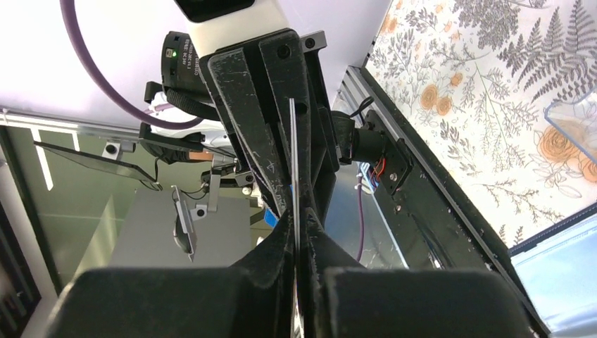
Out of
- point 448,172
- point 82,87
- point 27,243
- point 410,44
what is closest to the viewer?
point 448,172

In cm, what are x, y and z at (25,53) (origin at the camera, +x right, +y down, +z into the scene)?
(-61.1, -26.5, 66.9)

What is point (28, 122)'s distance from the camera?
30.22 inches

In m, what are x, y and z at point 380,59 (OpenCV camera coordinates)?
(0.167, -0.239, 0.642)

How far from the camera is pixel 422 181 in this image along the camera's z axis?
47.2 cm

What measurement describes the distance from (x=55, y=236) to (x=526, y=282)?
4.160 meters

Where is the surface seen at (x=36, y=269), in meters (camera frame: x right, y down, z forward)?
(-2.831, 1.037, 3.224)

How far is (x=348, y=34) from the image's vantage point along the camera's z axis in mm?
741

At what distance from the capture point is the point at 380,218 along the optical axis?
570 mm

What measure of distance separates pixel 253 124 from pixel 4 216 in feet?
12.293

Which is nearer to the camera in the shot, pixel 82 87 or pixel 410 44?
pixel 410 44

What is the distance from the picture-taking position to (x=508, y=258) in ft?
1.078

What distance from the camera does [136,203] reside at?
2600mm

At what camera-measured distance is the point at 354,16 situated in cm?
71.3

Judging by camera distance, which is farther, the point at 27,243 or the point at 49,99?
the point at 27,243

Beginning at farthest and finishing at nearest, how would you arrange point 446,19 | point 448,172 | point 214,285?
point 446,19
point 448,172
point 214,285

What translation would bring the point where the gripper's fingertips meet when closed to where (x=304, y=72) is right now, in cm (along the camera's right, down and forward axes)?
(0.3, -7.4, 1.9)

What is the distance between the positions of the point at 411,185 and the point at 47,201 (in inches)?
143.39

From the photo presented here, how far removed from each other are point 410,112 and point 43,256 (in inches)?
158.49

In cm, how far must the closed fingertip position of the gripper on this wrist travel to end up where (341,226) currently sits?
59.0

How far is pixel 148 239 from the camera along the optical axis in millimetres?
2387

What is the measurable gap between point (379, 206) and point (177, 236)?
488 millimetres

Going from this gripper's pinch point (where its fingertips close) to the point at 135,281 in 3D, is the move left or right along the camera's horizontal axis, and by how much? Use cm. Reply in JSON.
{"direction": "left", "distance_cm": 1.7}

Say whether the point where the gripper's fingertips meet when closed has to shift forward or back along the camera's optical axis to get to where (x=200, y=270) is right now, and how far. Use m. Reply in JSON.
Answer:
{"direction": "back", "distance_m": 0.116}

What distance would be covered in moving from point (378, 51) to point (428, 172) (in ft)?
1.064

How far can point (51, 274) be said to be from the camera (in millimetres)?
3382

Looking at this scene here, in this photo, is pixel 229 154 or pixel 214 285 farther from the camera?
pixel 229 154
